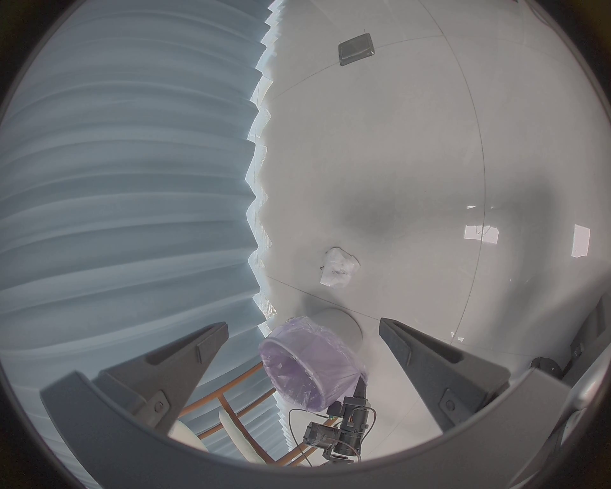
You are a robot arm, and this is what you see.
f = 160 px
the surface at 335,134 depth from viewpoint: 41.7 cm
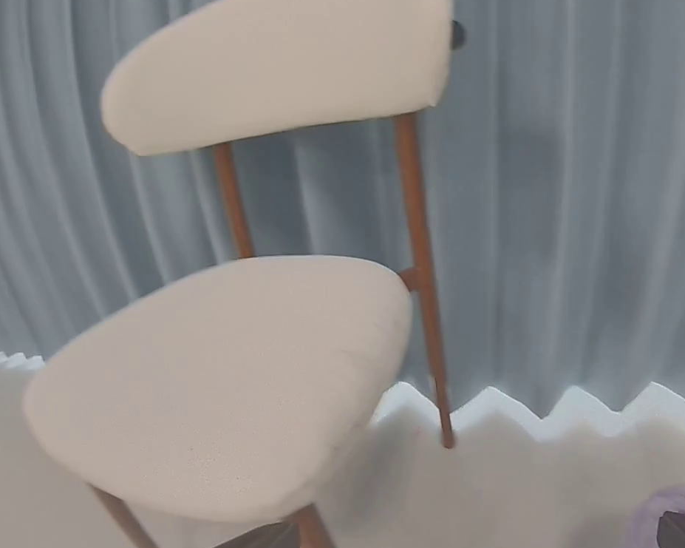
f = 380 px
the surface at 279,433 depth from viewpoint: 23.0 cm
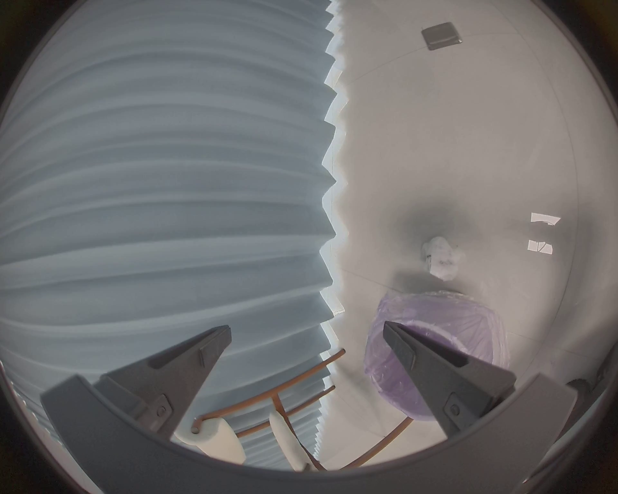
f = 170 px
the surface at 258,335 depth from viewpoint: 55.1 cm
